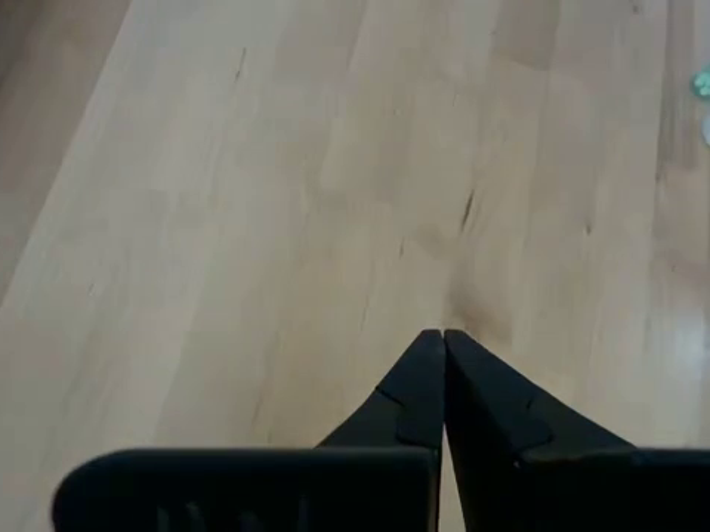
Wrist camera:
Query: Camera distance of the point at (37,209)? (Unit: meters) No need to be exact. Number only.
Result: 0.28
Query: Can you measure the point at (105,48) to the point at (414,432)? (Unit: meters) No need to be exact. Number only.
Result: 0.33
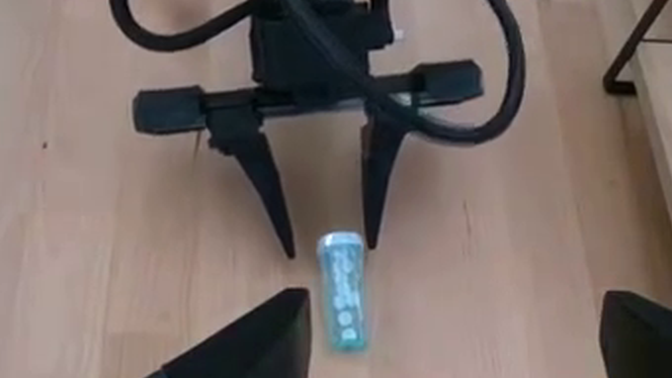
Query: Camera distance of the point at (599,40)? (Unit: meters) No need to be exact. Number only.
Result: 0.47
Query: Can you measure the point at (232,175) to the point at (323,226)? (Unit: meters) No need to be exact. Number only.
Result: 0.06
